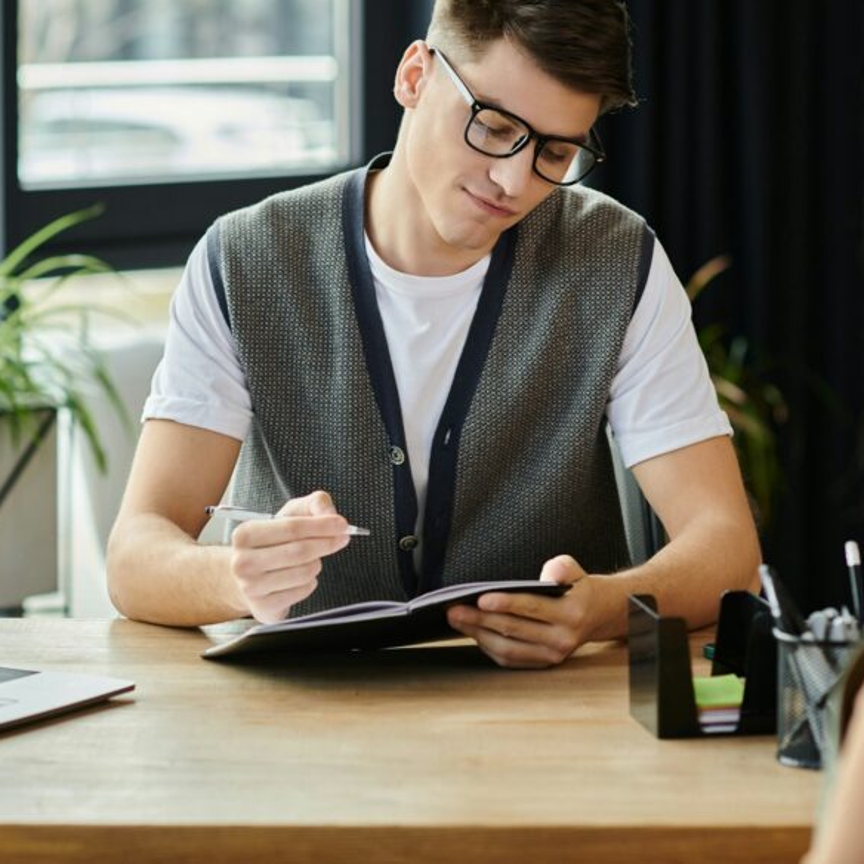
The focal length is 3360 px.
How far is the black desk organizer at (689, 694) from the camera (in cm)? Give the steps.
Opposite edges: (627, 662), (778, 662)
Actual size ≈ 9.7 cm
Apparent size = 778 - 627 = 151 px
Distance from the camera = focal length · actual size / apparent size = 3360 · 9.7 / 151 = 215.8 cm
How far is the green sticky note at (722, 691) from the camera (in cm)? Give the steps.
Opposite edges: (694, 693), (744, 689)
Actual size ≈ 3.3 cm
Apparent size = √((744 - 694)² + (693 - 689)²) = 50 px
Distance from the camera = focal length · actual size / apparent size = 3360 · 3.3 / 50 = 221.8 cm
